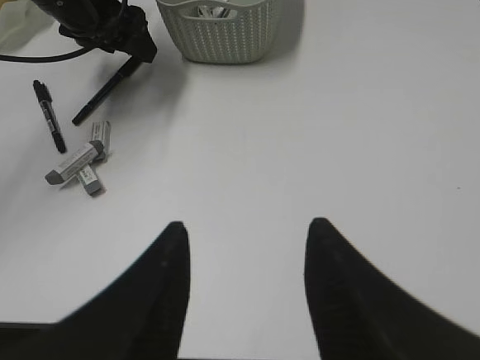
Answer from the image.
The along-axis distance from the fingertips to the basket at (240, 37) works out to 41.1cm.
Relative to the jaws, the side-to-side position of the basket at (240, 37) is 0.2cm left.
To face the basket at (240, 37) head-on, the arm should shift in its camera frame up.
